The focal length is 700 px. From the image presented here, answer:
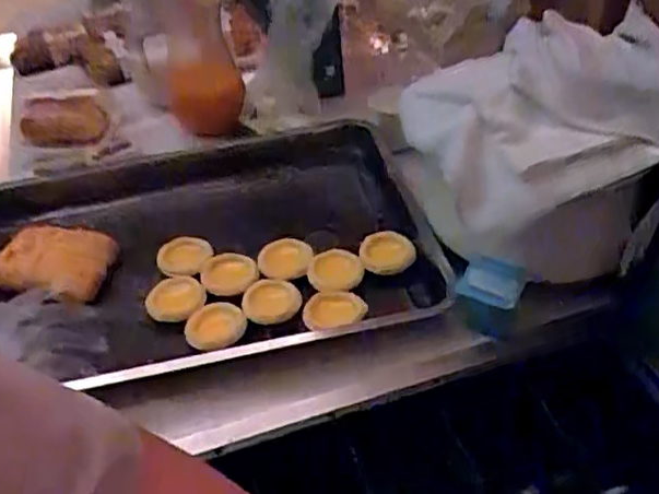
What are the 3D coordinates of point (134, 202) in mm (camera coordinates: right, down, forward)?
(-301, -68, 1083)

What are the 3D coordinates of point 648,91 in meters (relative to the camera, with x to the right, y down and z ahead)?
(0.360, -0.175, 0.778)

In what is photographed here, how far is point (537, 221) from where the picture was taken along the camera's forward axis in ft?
2.390

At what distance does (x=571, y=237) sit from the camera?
75.1 cm

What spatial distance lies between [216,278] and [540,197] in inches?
15.47

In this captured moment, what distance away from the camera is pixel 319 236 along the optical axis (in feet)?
3.856

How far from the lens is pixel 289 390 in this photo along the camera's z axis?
70.8cm

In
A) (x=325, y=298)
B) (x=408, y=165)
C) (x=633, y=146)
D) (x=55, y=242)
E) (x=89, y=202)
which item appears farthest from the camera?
(x=89, y=202)

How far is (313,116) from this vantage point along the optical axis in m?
1.082

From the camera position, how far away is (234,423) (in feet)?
2.245

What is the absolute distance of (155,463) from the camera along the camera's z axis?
367mm

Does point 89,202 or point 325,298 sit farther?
point 89,202

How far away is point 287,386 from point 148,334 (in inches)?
8.87

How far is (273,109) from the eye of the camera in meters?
1.175

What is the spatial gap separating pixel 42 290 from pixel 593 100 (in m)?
0.684

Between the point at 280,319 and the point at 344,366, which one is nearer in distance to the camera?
the point at 344,366

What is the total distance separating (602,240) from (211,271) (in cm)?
45.9

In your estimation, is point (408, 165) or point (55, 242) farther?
point (408, 165)

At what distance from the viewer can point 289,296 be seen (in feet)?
2.692

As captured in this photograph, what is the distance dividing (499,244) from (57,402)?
0.532 m

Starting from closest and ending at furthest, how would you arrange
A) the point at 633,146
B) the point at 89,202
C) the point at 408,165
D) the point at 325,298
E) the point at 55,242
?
the point at 633,146 < the point at 325,298 < the point at 55,242 < the point at 408,165 < the point at 89,202

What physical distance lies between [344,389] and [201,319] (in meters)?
0.208

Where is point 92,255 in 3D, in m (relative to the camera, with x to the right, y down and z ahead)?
(-0.298, 0.010, 0.881)
